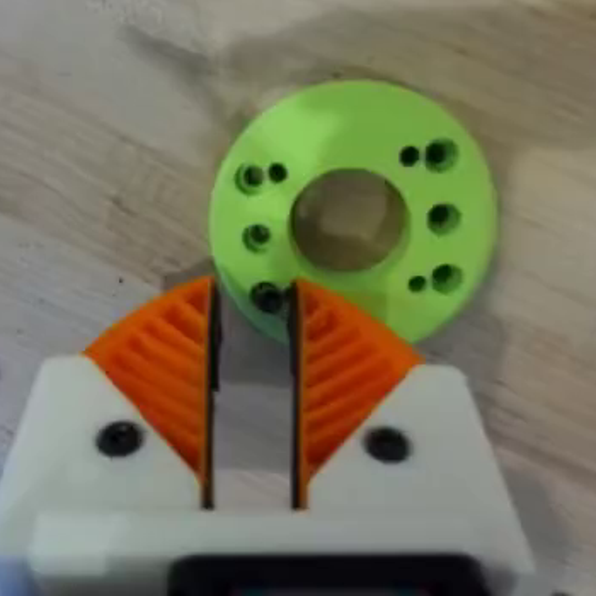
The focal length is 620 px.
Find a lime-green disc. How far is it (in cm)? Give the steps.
Location: (372, 126)
Edges: (210, 208), (498, 212)
Size in the image = √((498 - 210)² + (212 - 208)²) = 288 px
Real size ≈ 9.0 cm
Distance = focal length × real size / size in the image = 620 × 9.0 / 288 = 19.4 cm
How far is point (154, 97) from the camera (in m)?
0.215
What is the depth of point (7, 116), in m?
0.222
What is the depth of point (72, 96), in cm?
21.8
